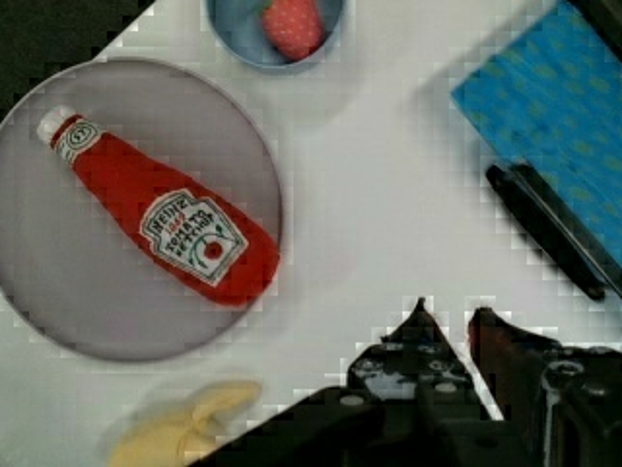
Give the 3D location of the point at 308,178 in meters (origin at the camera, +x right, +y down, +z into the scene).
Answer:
(-0.002, -0.047, 0.512)

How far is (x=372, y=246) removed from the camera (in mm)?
511

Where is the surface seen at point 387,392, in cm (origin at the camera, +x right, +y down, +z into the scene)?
(1.4, 2.9, 11.2)

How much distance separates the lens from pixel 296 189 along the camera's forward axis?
51.3 cm

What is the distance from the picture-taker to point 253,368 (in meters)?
0.519

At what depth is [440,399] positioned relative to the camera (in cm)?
10.3

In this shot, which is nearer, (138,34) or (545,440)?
(545,440)

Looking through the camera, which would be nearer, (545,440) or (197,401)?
(545,440)

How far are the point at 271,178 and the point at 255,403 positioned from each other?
0.628 ft

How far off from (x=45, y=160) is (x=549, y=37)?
42.8 centimetres

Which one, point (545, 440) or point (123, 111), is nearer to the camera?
point (545, 440)

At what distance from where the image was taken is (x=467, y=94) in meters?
0.495

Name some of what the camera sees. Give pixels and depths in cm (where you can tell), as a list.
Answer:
- ketchup bottle (164, 228): 47.2 cm
- banana (177, 427): 51.9 cm
- grey plate (28, 273)

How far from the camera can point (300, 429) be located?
3.86 inches

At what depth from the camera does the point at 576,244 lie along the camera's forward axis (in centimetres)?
48.7

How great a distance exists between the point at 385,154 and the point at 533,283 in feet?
0.542

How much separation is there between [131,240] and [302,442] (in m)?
0.449

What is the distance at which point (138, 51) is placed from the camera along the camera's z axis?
0.512 meters
